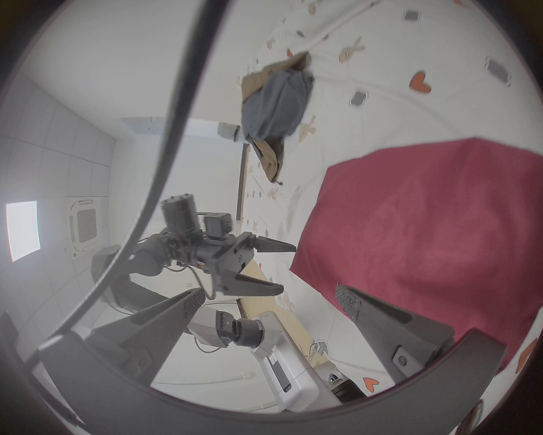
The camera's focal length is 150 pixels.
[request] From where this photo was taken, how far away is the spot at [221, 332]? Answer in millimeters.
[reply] I'd estimate 314 mm.
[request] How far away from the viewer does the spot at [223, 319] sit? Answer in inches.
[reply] 13.6 in from the camera.
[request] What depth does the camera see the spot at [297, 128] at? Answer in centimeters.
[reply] 41.5 cm or so.
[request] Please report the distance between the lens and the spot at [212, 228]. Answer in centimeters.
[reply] That's 20.1 cm.
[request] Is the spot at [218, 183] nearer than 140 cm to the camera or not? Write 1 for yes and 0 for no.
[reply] 0
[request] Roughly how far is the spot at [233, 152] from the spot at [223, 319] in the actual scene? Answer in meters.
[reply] About 3.219 m.
